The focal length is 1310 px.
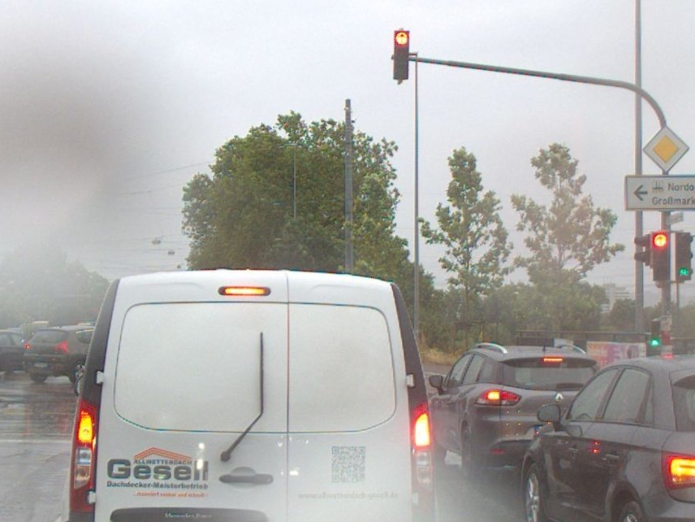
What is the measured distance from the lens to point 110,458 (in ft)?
18.6

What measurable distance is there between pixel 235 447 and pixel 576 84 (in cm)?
1887

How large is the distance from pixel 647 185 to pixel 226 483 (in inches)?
743

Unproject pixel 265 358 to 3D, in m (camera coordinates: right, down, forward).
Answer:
(-0.36, 0.41, 5.74)

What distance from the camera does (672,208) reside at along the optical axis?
23505 millimetres

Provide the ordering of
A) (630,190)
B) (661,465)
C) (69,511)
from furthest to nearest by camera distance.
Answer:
1. (630,190)
2. (661,465)
3. (69,511)

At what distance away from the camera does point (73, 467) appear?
5.66 meters

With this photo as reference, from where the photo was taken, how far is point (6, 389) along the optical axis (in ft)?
18.3

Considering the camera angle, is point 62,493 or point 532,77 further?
point 532,77

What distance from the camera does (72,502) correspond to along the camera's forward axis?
564 cm

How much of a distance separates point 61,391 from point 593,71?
19.2m

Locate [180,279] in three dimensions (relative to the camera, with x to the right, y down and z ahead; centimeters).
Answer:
(-74, 8, 580)

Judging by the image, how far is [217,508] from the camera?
18.5ft

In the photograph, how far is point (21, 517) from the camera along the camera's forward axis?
18.2 ft

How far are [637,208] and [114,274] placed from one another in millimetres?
18647

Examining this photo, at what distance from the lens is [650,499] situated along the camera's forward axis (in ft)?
24.3

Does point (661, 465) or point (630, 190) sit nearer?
point (661, 465)

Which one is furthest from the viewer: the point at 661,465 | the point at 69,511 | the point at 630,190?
the point at 630,190

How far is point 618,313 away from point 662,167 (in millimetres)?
2569

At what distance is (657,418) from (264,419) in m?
3.08

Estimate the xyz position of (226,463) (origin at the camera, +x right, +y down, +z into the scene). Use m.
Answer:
(-0.53, 0.84, 5.66)

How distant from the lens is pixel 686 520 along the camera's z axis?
23.9ft
